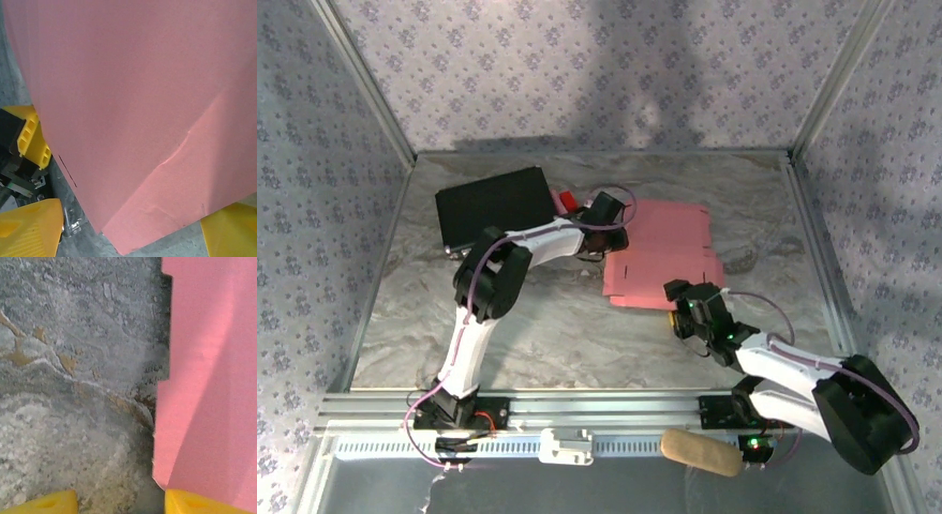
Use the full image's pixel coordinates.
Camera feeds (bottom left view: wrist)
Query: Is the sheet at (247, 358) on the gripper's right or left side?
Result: right
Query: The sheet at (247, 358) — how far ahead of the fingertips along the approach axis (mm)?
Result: 38 millimetres
